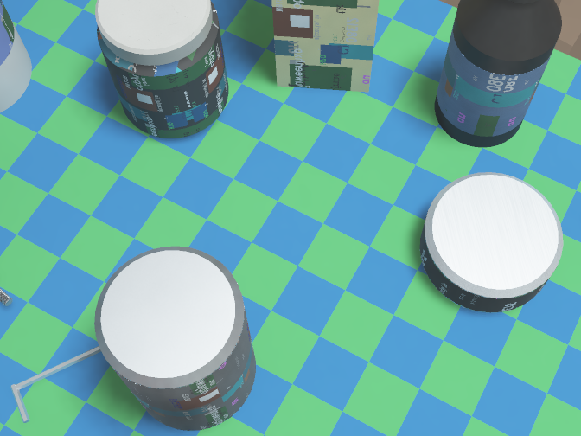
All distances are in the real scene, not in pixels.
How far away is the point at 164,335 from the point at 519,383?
22.6 cm

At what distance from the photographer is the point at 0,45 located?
1.832ft

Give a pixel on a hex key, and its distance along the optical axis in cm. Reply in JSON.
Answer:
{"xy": [45, 375], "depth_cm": 51.5}

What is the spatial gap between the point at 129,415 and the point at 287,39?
0.842ft

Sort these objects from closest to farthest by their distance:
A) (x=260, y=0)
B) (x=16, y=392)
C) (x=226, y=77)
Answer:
1. (x=16, y=392)
2. (x=226, y=77)
3. (x=260, y=0)

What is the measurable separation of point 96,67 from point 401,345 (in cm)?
29.5

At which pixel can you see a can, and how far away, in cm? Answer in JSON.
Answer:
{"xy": [178, 336], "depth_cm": 41.2}

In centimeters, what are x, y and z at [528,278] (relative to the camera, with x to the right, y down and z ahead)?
(14.2, 3.6, 50.1)

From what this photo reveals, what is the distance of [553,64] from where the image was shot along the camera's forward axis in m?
0.608

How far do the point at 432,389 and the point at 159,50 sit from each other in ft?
0.851

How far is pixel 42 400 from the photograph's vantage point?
0.512 meters

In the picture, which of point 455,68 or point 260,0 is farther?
point 260,0

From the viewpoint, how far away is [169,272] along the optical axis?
427 millimetres

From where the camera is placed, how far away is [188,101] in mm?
546

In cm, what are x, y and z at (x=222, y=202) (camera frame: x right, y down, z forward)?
(-4.5, -1.0, 56.5)

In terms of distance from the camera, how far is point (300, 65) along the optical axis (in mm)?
578

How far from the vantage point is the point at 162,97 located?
1.755ft

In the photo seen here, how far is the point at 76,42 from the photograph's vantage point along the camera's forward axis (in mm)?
624
